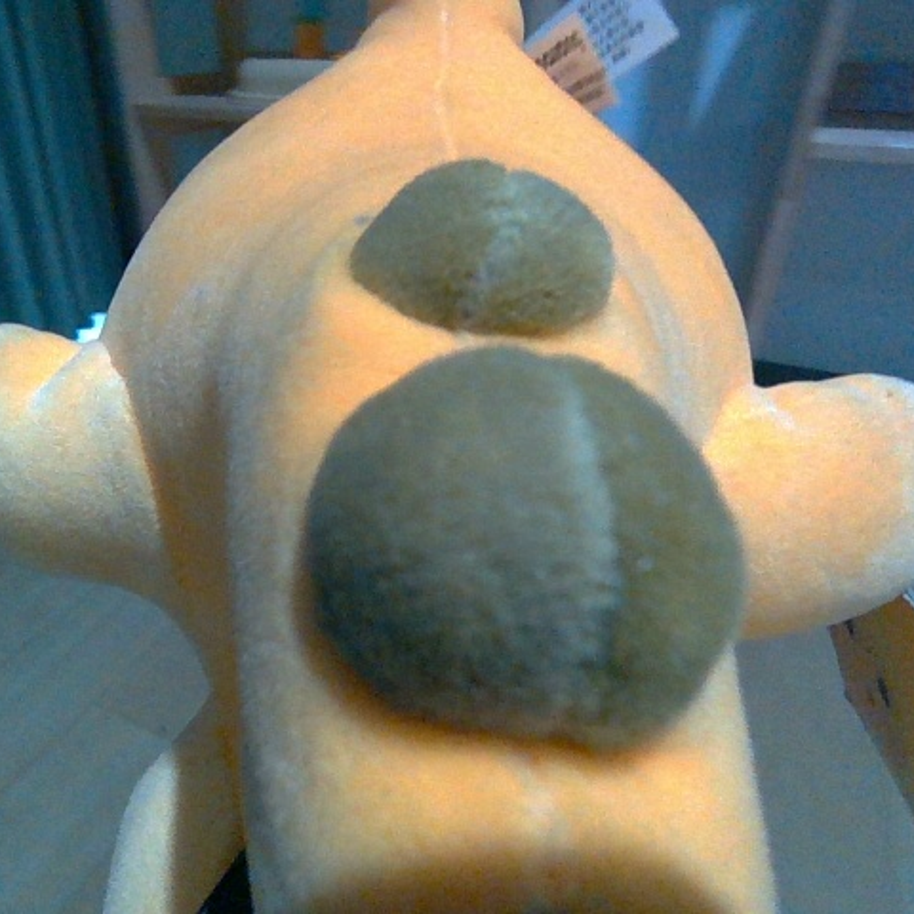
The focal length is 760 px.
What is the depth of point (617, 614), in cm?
4.7
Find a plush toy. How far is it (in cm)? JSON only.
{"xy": [471, 496], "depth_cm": 4.8}
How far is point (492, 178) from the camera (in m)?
0.061
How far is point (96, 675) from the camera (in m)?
0.805
